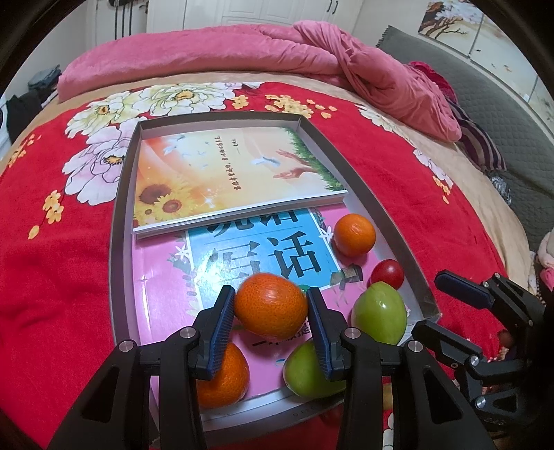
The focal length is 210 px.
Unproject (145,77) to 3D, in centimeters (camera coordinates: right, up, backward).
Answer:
(-33.4, 42.0, -36.7)

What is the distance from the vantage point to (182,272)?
143 millimetres

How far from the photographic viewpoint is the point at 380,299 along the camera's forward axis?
12.5 centimetres

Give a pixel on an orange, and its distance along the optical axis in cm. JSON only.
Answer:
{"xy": [271, 305], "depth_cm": 10.0}

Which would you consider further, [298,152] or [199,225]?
[298,152]

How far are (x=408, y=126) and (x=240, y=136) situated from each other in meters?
0.606

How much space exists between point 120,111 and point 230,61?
365 millimetres

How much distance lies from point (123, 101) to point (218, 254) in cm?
34.2

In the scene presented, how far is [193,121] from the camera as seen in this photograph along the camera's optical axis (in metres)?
0.224

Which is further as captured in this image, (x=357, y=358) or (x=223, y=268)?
(x=223, y=268)

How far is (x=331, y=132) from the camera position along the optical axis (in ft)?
0.977

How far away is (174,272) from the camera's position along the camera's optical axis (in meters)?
0.142

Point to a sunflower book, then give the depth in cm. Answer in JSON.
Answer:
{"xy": [225, 173], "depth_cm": 19.6}

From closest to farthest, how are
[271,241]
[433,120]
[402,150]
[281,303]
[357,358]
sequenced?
[357,358] → [281,303] → [271,241] → [402,150] → [433,120]

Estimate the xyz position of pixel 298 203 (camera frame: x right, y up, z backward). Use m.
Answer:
(0.024, 0.031, -0.195)

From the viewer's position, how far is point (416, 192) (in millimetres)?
265

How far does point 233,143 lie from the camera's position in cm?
22.8

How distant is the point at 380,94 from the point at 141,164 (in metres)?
0.640

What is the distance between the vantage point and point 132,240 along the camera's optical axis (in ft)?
0.475

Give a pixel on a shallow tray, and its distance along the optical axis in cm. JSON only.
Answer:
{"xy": [119, 222], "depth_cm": 13.0}
